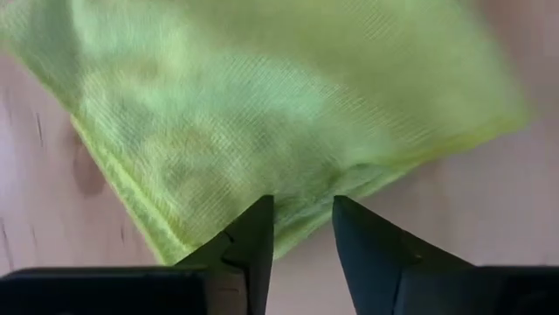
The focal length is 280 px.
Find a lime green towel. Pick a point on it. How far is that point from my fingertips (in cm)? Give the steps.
Where the fingertips would meet: pixel (307, 209), depth ≈ 11.0 cm
Lime green towel: pixel (239, 100), depth ≈ 11.7 cm
Forward = object depth - fingertip depth = 11.7 - 11.0 = 0.7 cm
Right of the fingertips ≈ -2.7 cm
Down from the fingertips ≈ -4.4 cm
Total distance = √(forward² + right² + down²) = √(0.7² + (-2.7)² + (-4.4)²) = 5.2 cm
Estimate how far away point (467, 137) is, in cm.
11.8
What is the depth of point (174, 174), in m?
0.12
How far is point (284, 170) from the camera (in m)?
0.12
